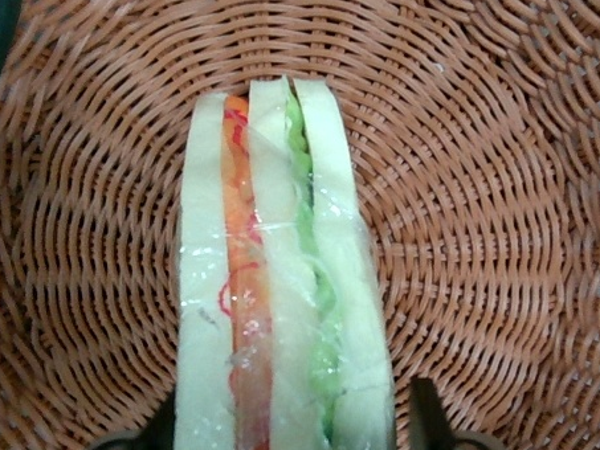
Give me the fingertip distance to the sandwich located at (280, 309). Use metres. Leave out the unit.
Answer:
0.047
